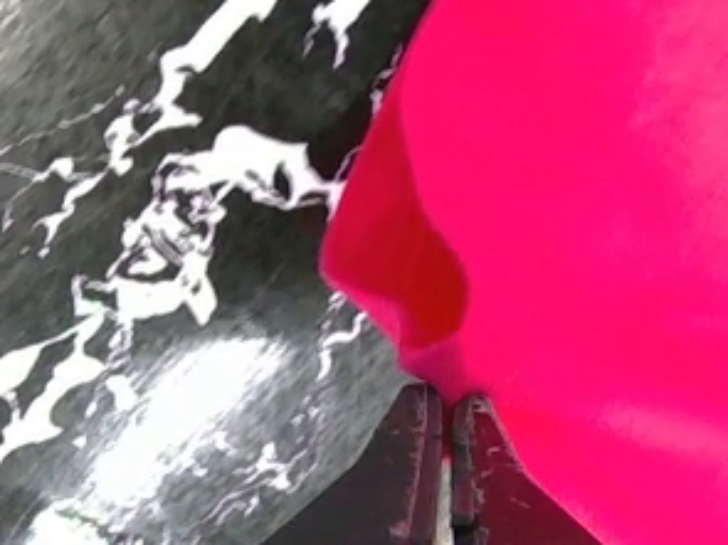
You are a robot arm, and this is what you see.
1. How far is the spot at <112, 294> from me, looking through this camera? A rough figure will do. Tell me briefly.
Maybe 206 millimeters.
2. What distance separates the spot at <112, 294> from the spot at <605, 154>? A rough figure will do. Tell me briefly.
Close to 110 millimeters.
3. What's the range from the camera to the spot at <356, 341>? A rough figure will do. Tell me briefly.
Looks like 218 millimeters.
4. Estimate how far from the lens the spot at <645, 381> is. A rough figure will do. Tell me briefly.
The camera is 224 millimeters from the spot at <645, 381>.
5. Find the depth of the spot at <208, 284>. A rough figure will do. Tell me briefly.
That's 209 millimeters.
